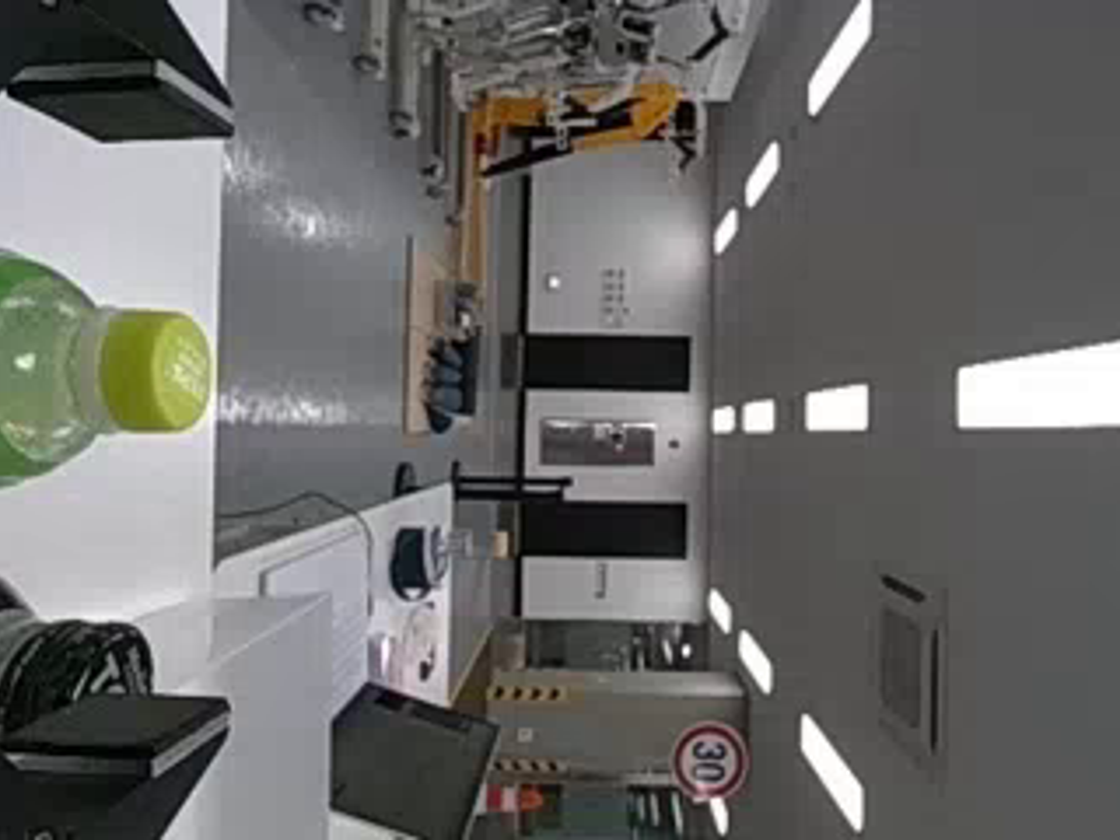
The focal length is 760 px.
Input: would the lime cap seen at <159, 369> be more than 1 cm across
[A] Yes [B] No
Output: A
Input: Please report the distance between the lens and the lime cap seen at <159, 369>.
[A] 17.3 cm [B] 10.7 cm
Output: A
